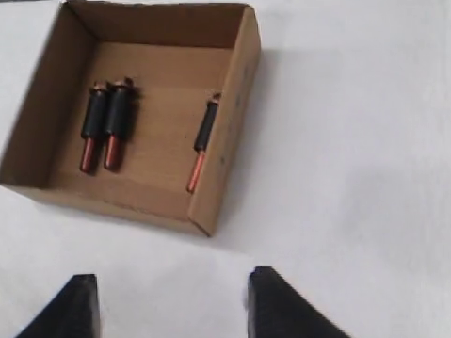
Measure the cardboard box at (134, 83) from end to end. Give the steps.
Real size: about 15.7 cm
Opposite edges: (102, 212), (154, 5)
Size in the image = sqrt((154 - 102)^2 + (212 - 5)^2) = 213 px
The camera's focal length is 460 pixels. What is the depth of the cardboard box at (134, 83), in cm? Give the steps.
Depth = focal length * real size / size in the image = 460 * 15.7 / 213 = 33.9 cm
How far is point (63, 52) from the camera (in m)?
0.36
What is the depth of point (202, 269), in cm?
30.5
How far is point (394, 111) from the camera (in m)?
0.30
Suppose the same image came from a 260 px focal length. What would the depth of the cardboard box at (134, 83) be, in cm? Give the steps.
Depth = focal length * real size / size in the image = 260 * 15.7 / 213 = 19.2 cm
